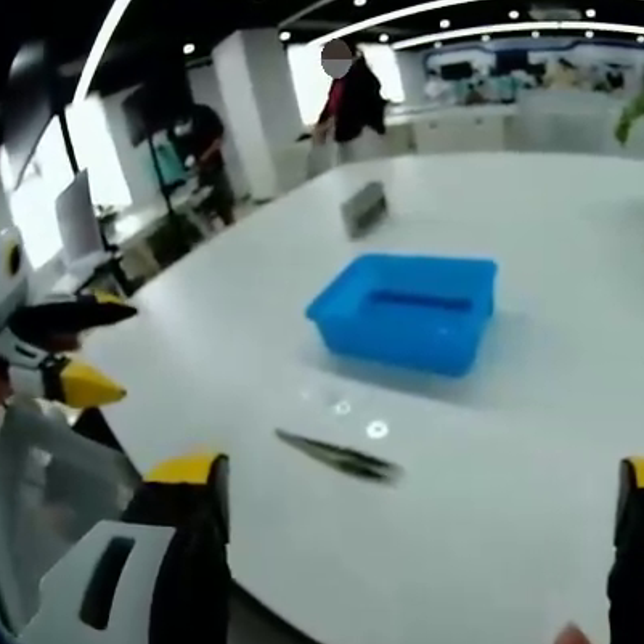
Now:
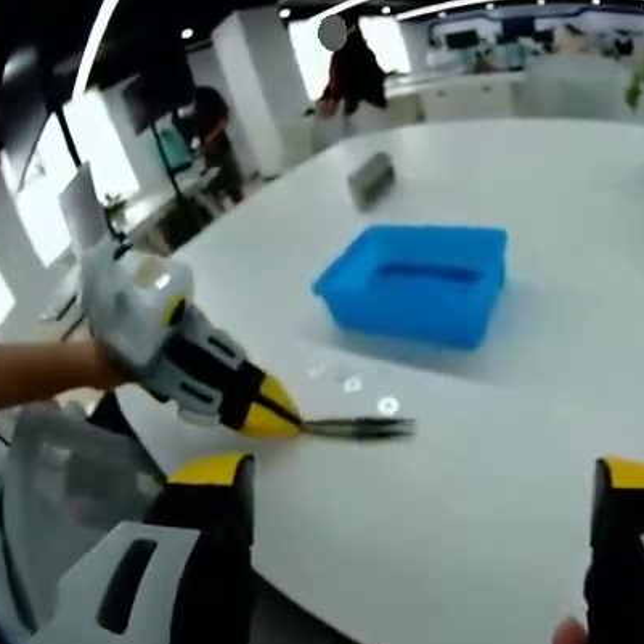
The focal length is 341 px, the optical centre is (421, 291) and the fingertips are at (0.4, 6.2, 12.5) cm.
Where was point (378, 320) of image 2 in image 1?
[369, 346]
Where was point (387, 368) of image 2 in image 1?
[377, 393]
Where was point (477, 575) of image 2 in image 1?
[470, 593]
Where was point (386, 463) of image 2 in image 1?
[376, 488]
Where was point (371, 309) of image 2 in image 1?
[362, 335]
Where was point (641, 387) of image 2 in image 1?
[628, 411]
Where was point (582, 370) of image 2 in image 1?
[569, 395]
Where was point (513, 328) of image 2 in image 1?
[501, 355]
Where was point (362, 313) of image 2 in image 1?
[353, 339]
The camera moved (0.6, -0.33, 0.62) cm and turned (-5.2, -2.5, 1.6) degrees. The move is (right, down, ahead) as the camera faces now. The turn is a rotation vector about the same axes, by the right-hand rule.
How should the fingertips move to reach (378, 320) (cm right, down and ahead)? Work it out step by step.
In image 1: (369, 346)
Lens distortion: small
With the camera's turn undone = (369, 346) rotated by (5.2, 2.5, -1.6) degrees = (386, 316)
Parallax in x = 386 − 378 = 8 px, too small to triangulate
Depth by eye ≈ 31.7 cm
Right of the camera = (x − centre x) × depth / focal length = (378 − 421) × 31.7 / 341 = -4.0 cm
Down from the camera = (y − centre y) × depth / focal length = (320 − 291) × 31.7 / 341 = 2.7 cm
From the fingertips = (right, down, depth) − fingertips = (-4.0, 2.7, 31.7) − (0.4, 6.2, 12.5) = (-4.4, -3.5, 19.2) cm
Would closing now pinch that exact spot? no
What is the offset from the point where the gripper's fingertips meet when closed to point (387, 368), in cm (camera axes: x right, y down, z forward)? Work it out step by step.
In image 1: (377, 393)
Lens distortion: small
With the camera's turn undone = (377, 393) rotated by (5.2, 2.5, -1.6) degrees = (395, 361)
Parallax in x = 395 − 387 = 8 px, too small to triangulate
Depth by eye ≈ 29.5 cm
Right of the camera = (x − centre x) × depth / focal length = (387 − 421) × 29.5 / 341 = -2.9 cm
Down from the camera = (y − centre y) × depth / focal length = (368 − 291) × 29.5 / 341 = 6.7 cm
From the fingertips = (right, down, depth) − fingertips = (-2.9, 6.7, 29.5) − (0.4, 6.2, 12.5) = (-3.3, 0.5, 17.0) cm
Would closing now pinch that exact spot? no
